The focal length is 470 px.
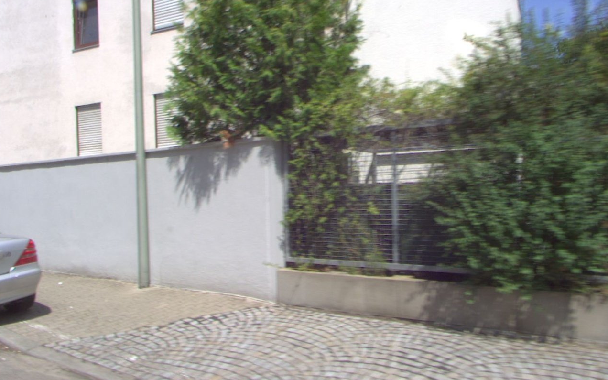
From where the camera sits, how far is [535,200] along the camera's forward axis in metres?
4.16

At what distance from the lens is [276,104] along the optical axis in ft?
19.9

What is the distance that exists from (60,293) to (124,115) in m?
5.55

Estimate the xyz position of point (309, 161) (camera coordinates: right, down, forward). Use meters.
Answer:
(0.06, -0.34, 5.86)

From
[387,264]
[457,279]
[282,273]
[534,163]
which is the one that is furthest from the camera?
[282,273]

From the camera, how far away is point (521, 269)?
4.32m

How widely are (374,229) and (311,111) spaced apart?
1.59 meters

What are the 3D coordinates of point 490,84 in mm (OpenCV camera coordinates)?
(1763, -958, 4419)

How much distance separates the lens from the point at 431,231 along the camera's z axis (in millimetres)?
5102

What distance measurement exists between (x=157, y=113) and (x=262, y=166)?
5898mm

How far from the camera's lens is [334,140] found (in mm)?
5597

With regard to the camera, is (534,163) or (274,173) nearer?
(534,163)

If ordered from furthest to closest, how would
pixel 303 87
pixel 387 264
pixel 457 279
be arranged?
1. pixel 303 87
2. pixel 387 264
3. pixel 457 279

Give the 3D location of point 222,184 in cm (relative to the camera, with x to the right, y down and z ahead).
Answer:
(-110, -7, 635)

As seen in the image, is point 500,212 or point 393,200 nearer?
point 500,212

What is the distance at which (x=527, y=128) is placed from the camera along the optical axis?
4.11 metres

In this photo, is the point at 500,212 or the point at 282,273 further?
the point at 282,273

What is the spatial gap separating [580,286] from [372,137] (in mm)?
2627

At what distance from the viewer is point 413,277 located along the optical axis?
5088 millimetres

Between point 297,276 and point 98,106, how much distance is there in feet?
28.0

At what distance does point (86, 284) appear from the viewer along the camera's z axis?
7.46 meters

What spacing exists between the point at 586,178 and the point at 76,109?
38.8 ft

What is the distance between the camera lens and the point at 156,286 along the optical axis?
7.09 metres
